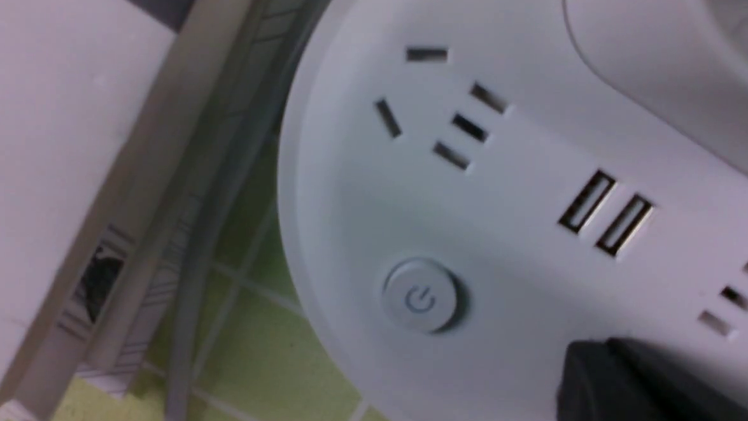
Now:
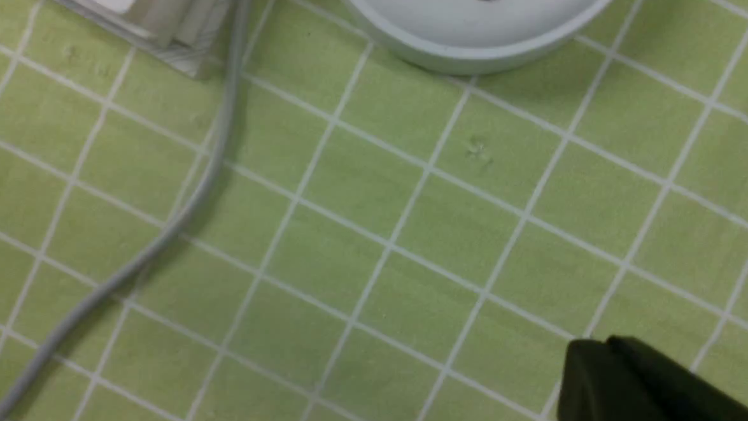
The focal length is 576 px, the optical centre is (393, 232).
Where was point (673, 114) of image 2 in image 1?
out of view
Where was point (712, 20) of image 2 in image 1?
out of view
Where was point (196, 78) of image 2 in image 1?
[128, 391]
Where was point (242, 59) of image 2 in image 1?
[192, 372]
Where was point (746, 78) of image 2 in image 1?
out of view
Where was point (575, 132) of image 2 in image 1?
out of view
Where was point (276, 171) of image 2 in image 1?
out of view
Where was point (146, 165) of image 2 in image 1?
out of view
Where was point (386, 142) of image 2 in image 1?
out of view
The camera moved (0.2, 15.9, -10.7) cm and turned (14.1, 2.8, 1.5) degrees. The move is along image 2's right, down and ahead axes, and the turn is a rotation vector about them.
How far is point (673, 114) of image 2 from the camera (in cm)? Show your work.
Match in image 1: out of view, so can't triangulate
Depth by eye ≈ 25.2 cm
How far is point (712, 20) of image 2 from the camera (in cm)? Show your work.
Match in image 1: out of view, so can't triangulate
Depth by eye ≈ 24.8 cm
